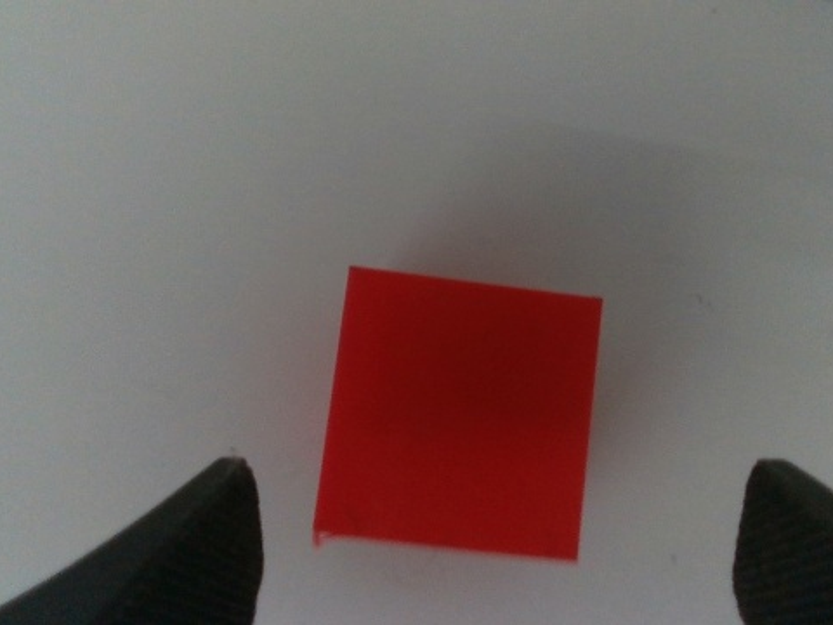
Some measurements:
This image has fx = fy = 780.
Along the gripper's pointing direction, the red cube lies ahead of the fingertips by 3.4 centimeters.
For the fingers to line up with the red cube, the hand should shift 0.6 centimeters to the left.
